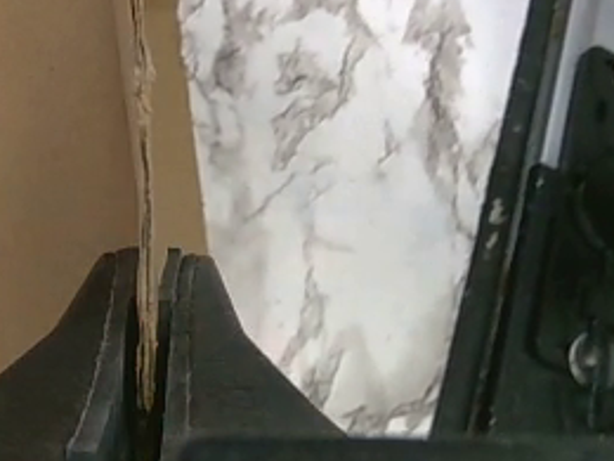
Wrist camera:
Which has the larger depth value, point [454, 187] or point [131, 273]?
Point [454, 187]
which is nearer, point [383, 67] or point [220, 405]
Point [220, 405]
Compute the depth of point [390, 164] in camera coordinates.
0.490 m
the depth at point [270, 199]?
0.454 m
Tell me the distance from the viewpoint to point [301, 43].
0.486 m
